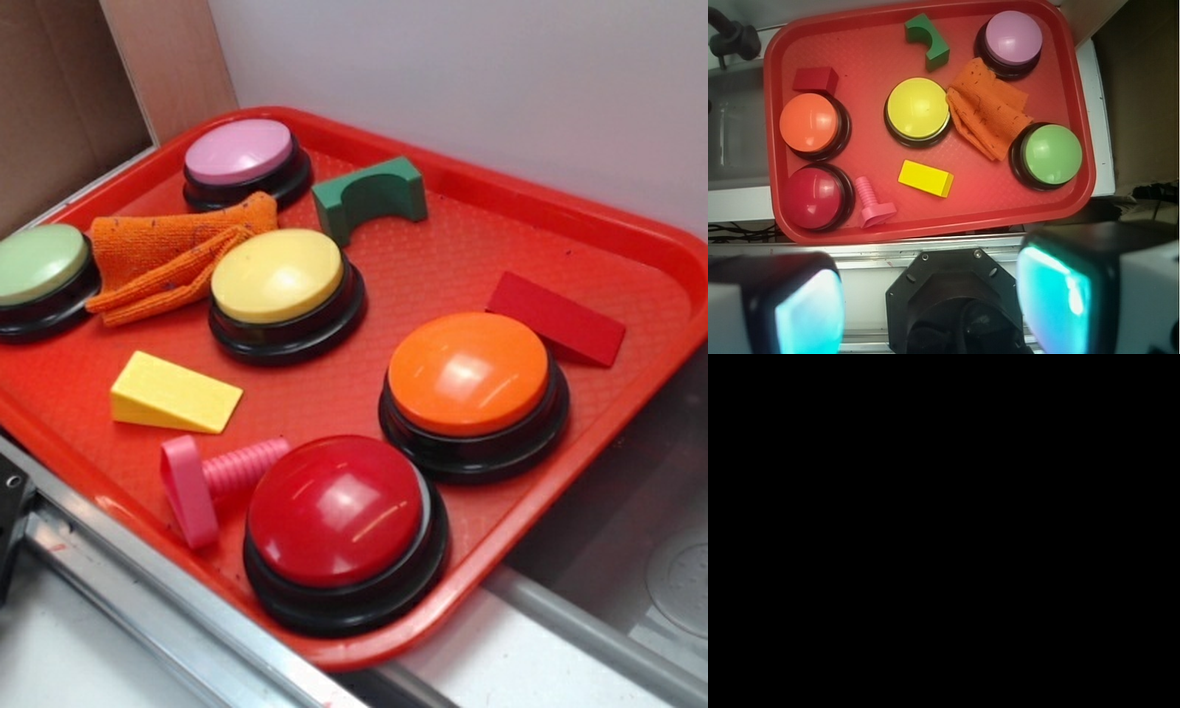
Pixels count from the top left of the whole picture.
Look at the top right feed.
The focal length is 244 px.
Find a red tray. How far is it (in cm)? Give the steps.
Location: (775, 133)
Endpoints: (768, 137), (1083, 99)
Size in the image = √((1083 − 768)² + (137 − 99)²) = 317 px
Real size ≈ 40.5 cm
Distance = focal length × real size ÷ size in the image = 244 × 40.5 ÷ 317 = 31.2 cm
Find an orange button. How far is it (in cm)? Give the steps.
Location: (808, 122)
Endpoints: (787, 143), (829, 102)
Size in the image = √((829 − 787)² + (143 − 102)²) = 59 px
Real size ≈ 6.8 cm
Distance = focal length × real size ÷ size in the image = 244 × 6.8 ÷ 59 = 28.1 cm
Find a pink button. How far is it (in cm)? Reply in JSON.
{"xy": [1013, 37], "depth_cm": 28.0}
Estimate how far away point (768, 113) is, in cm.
29.3
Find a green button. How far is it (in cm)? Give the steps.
Location: (1052, 154)
Endpoints: (1039, 129), (1066, 181)
Size in the image = √((1066 − 1039)² + (181 − 129)²) = 59 px
Real size ≈ 7.0 cm
Distance = focal length × real size ÷ size in the image = 244 × 7.0 ÷ 59 = 28.9 cm
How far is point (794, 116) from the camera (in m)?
0.273
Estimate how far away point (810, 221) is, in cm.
27.7
